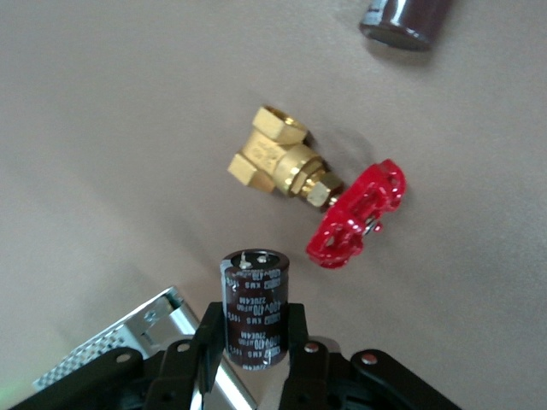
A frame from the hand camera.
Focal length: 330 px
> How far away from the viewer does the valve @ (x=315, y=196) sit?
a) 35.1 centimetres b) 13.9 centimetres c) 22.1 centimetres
b
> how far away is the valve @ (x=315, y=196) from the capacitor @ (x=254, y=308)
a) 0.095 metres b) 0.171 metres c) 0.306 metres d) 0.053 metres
d
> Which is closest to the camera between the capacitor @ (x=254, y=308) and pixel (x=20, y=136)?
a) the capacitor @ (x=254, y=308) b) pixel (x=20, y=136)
a
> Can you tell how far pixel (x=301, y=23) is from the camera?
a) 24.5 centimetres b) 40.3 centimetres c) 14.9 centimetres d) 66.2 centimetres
c
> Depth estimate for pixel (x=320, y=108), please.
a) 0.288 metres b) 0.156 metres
b
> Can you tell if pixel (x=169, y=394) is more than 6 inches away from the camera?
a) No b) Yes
a
